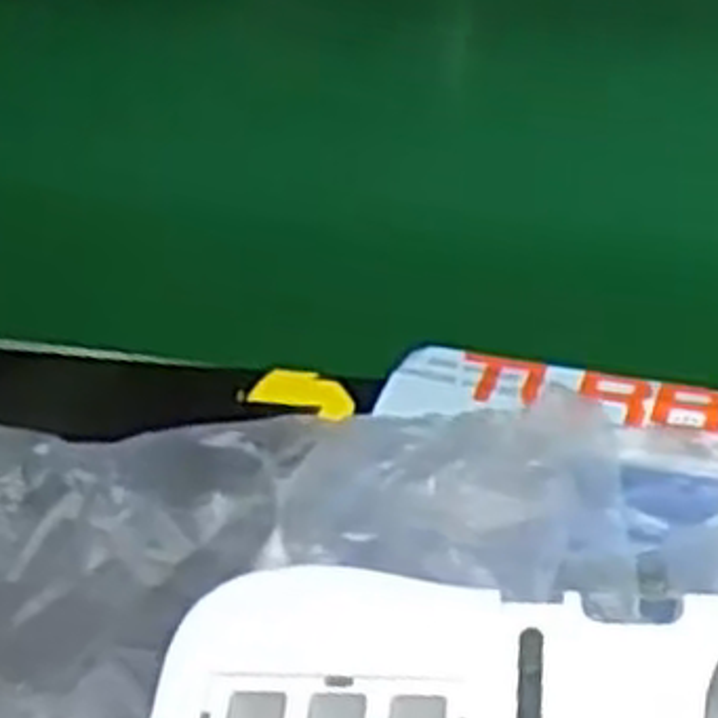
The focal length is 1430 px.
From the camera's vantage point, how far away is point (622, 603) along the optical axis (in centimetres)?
47.8

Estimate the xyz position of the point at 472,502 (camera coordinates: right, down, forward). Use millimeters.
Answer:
(39, 49, 483)

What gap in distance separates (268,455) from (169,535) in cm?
4.8

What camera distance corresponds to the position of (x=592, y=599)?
1.587 ft

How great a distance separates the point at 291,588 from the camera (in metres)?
0.454

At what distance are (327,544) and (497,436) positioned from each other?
0.073 m

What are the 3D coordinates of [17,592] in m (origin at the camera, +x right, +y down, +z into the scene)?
(-0.113, 0.078, 0.487)

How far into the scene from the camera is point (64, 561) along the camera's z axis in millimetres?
492

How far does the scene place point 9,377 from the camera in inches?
25.37

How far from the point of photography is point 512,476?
0.480m

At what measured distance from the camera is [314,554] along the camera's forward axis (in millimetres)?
509

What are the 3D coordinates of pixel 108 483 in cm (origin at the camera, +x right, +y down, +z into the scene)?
(-8.5, 4.3, 50.2)

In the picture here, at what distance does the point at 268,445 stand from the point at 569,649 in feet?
0.493

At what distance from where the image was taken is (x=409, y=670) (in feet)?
1.407

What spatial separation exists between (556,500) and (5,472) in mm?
186

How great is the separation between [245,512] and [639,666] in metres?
0.164

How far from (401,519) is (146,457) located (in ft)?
0.304

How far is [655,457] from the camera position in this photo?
530 millimetres
